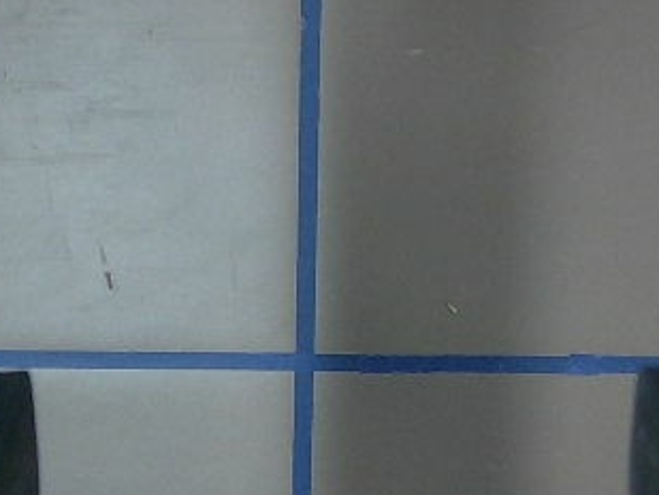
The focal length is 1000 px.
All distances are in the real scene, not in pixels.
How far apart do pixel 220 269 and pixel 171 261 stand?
0.025m

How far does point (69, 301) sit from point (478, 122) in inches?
8.96

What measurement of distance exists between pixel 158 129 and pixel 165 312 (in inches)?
3.83

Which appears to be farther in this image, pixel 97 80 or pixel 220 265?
pixel 220 265

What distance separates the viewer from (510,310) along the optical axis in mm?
526

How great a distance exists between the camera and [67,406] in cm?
53.4

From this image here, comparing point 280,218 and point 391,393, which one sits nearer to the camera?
point 280,218

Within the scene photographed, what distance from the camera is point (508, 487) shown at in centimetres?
55.9

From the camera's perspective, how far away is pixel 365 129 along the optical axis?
0.492 meters

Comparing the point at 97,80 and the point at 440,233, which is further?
the point at 440,233

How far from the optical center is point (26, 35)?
1.540 feet

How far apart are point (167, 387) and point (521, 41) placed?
254mm

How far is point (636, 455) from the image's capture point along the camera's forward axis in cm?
15.0

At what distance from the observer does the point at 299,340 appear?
52.7cm

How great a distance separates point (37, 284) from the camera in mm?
511

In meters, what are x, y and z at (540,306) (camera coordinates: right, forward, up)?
(0.108, 0.526, -0.029)

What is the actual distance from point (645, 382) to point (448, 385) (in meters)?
0.396

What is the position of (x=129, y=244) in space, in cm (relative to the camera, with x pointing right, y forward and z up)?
(-10.2, 50.6, 0.2)

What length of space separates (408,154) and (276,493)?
0.200m

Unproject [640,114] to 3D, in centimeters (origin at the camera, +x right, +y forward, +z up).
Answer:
(15.2, 49.5, 6.6)

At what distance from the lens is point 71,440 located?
54.1cm
